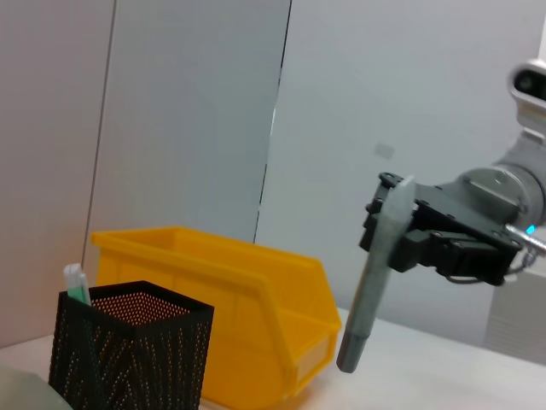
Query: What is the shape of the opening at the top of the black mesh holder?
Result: Square or rectangular
Query: dist the spot at pixel (148, 222) to the trash can at pixel (248, 307)? Answer in mm.
Result: About 270 mm
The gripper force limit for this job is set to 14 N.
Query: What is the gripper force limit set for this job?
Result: 14 N
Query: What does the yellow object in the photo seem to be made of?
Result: It seems to be made of plastic.
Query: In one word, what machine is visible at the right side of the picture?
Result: Robot
Query: Estimate how far from the lens the spot at pixel (148, 222) is. Answer in mm.
Result: About 655 mm
